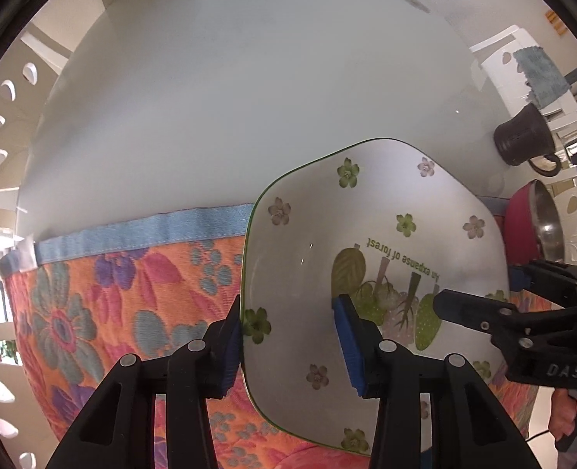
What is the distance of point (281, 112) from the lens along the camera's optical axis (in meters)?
0.181

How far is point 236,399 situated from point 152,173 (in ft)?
0.585

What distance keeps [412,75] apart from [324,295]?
291mm

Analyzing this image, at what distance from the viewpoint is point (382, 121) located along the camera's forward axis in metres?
0.196

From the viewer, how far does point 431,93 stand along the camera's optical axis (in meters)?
0.222

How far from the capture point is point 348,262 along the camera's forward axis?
0.131 m

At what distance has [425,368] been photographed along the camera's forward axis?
6.1 centimetres

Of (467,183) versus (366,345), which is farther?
(467,183)

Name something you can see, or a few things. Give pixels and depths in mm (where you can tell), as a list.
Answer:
- white tabletop (217, 97): 177 mm
- dark mug (524, 139)
- floral tablecloth (101, 310): 131 mm

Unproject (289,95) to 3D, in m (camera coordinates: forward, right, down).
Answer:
(0.186, 0.000, -0.124)

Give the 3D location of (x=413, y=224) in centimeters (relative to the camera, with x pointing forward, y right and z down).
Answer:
(14.3, 8.3, -0.7)

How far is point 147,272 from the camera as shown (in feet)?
0.469

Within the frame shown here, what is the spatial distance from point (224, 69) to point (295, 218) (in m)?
0.178

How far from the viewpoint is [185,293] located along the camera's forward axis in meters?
0.145

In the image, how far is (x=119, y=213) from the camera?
14.9cm

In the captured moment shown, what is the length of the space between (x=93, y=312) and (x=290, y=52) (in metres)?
0.299

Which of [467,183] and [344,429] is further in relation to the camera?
[467,183]
